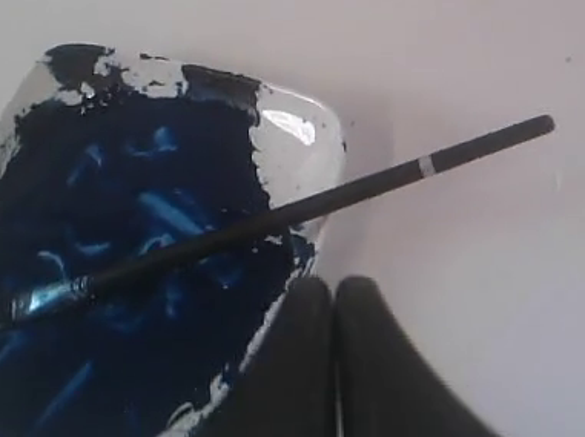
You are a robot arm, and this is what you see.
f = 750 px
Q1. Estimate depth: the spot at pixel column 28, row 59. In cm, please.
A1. It's roughly 51.7 centimetres from the lens.

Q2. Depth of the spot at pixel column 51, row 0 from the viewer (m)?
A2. The camera is 0.538 metres from the spot at pixel column 51, row 0.

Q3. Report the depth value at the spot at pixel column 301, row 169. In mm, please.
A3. 386 millimetres, roughly.

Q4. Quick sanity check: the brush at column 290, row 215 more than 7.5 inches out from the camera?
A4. yep

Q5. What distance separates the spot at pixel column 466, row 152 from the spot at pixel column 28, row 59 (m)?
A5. Roughly 0.323 metres in a straight line.

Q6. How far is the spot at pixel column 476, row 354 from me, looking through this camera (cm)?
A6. Estimated at 33.2 centimetres.

